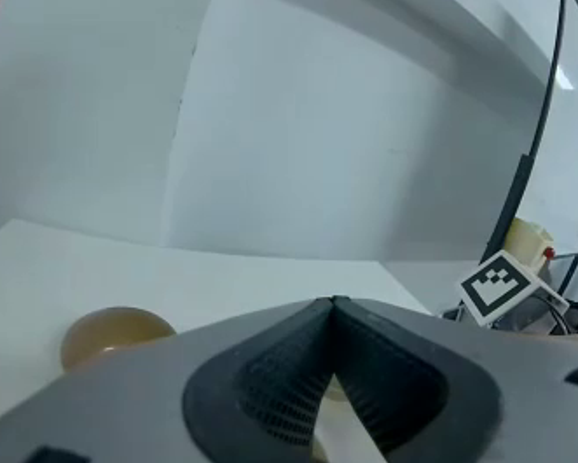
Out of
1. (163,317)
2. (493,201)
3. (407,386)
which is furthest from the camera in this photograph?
(493,201)

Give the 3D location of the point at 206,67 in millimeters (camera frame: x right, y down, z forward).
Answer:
(-197, -359, 515)

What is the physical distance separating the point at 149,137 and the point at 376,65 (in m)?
0.587

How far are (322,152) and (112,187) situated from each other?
19.31 inches

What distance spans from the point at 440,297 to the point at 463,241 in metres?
0.289

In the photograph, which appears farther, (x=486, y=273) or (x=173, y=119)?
(x=173, y=119)

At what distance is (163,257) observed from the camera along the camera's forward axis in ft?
1.508

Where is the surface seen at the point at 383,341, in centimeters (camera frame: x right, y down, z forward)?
(2.8, 3.5, 7.9)

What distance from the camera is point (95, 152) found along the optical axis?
0.386 m

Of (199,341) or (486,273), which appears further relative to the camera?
(486,273)

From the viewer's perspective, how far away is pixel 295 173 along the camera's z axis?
0.684m

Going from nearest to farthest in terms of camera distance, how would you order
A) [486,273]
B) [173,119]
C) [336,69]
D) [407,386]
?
[407,386] < [486,273] < [173,119] < [336,69]

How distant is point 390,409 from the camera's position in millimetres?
78

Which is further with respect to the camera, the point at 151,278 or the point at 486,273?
the point at 151,278

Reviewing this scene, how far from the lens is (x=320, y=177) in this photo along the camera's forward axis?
2.317 ft

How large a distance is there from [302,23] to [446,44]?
48.4cm

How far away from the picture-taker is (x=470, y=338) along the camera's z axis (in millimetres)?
66

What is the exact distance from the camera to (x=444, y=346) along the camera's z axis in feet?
0.216

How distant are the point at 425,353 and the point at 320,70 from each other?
667 millimetres

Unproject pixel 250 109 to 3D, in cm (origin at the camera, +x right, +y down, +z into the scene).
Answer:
(-9.8, -28.6, 58.3)

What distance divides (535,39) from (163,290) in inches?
48.42

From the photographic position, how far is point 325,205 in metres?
0.751

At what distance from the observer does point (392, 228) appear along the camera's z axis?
0.855m
